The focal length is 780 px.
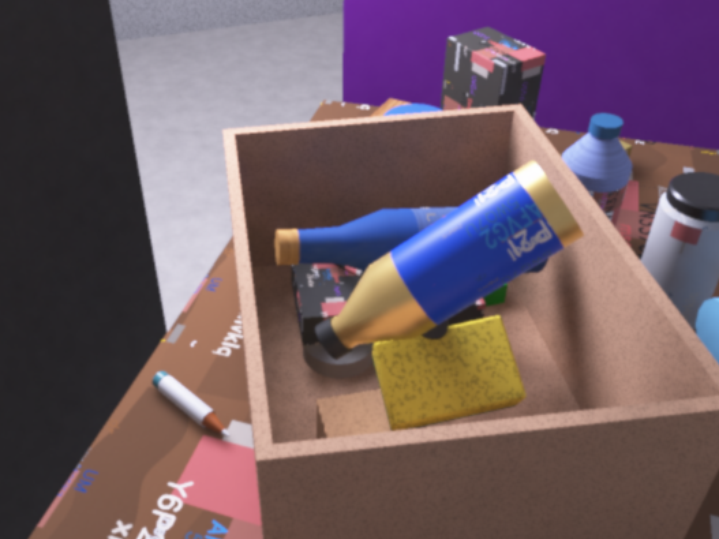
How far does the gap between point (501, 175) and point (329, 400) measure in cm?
33.9

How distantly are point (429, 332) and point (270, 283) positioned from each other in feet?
0.929

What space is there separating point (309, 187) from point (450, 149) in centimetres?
15.0

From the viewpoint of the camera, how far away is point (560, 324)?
2.417 feet

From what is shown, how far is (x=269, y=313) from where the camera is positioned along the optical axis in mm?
797

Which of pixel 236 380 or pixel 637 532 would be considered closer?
pixel 637 532

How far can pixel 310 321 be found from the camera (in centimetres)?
71.4

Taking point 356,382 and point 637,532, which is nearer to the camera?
point 637,532

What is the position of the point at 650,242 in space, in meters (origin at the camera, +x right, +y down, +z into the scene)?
(0.271, -0.026, 0.765)

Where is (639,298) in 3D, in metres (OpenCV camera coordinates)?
(0.203, 0.021, 0.593)

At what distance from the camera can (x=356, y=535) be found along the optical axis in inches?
20.32

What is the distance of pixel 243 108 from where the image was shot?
9.242 ft

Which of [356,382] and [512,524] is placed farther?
[356,382]

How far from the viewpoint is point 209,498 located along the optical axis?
0.625 metres

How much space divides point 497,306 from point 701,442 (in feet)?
1.045

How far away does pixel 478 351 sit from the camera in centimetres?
59.7

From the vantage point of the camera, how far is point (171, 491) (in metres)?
0.629
